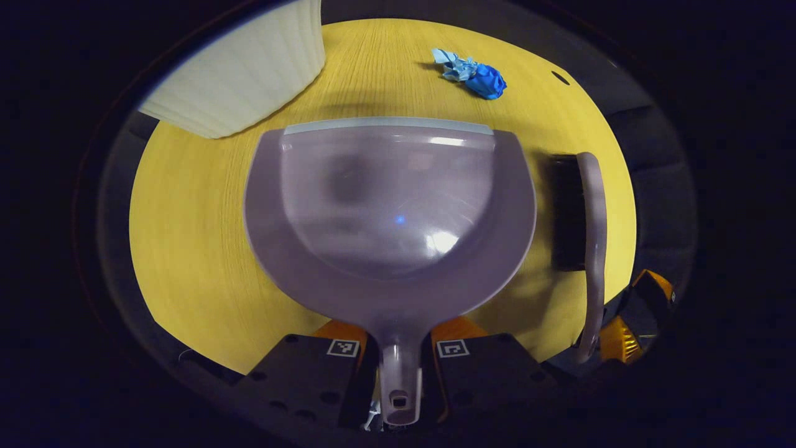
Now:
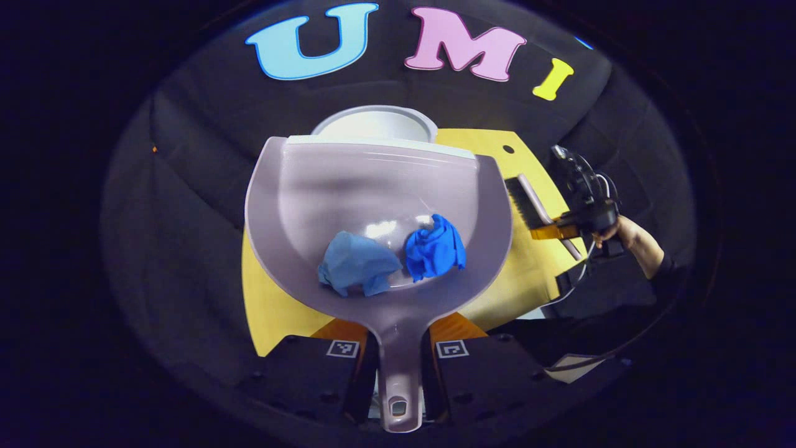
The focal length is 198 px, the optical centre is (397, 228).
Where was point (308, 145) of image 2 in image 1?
moved
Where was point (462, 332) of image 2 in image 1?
on the gripper
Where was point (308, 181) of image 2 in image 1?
moved
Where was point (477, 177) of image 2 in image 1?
moved
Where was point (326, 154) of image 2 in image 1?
moved
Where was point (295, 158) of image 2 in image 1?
moved
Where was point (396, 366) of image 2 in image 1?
on the gripper
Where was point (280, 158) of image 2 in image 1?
moved
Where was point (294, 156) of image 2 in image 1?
moved
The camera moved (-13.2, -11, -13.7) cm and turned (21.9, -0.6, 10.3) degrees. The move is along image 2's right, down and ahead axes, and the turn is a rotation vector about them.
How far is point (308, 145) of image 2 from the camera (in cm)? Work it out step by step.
Same point in image 1: it moved, so can't triangulate
Depth by eye ≈ 13.5 cm
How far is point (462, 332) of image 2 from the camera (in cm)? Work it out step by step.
Same point in image 1: it moves with the camera, so can't triangulate
Depth by eye ≈ 8.9 cm
